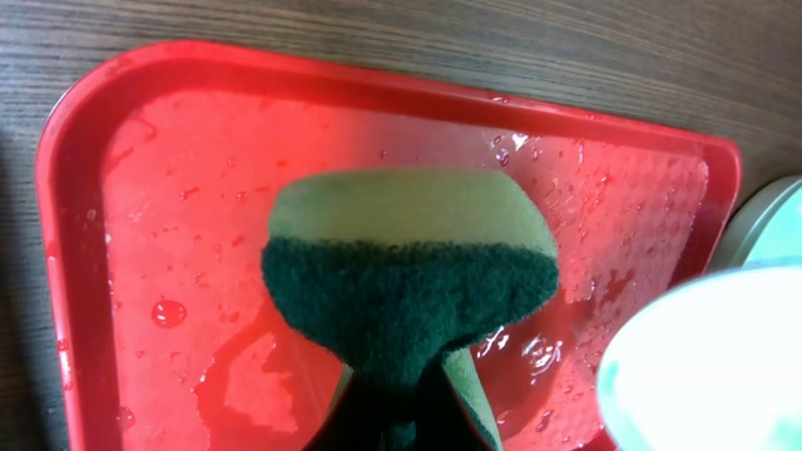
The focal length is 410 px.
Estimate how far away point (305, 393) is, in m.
0.207
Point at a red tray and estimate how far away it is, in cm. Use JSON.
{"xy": [196, 123], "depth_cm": 14.4}
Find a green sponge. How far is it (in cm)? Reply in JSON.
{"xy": [410, 252], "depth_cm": 7.0}
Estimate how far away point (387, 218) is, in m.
0.073
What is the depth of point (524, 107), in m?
0.200
